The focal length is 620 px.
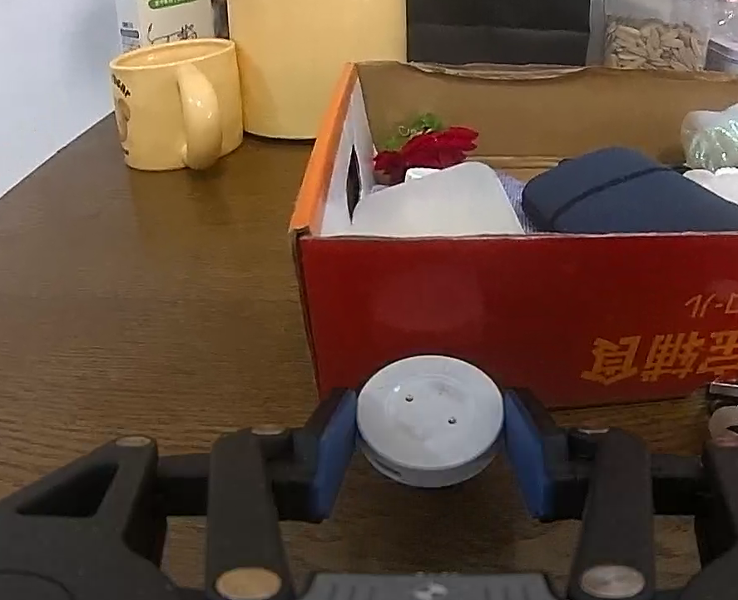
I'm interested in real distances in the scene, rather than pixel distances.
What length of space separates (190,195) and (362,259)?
24.5cm

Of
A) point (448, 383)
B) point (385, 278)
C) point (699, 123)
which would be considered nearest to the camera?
point (448, 383)

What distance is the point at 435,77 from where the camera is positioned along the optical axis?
0.362 m

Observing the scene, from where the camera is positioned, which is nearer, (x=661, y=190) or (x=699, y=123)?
(x=661, y=190)

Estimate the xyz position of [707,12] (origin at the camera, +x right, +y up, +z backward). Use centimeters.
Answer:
(30.6, 26.0, -46.1)

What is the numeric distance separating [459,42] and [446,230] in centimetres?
38.6

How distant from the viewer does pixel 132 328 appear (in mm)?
266

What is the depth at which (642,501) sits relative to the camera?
76 millimetres

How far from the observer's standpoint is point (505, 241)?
0.542ft

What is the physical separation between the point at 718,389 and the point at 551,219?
0.349ft

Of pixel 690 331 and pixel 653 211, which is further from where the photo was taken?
pixel 653 211

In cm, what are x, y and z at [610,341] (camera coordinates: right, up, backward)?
(7.6, -1.4, -18.6)

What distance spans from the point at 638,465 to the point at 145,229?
319 mm

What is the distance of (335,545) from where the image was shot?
17.0 centimetres

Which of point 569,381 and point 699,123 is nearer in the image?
point 569,381

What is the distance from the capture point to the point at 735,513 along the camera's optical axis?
0.068m

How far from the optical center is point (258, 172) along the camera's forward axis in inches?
16.06

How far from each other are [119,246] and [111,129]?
0.777 feet

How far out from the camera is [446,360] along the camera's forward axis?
15.7 cm

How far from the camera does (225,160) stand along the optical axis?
43.0 cm

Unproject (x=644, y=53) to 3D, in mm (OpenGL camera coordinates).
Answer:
(252, 226, -501)

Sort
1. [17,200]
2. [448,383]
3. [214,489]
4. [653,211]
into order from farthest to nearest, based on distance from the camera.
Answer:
1. [17,200]
2. [653,211]
3. [448,383]
4. [214,489]
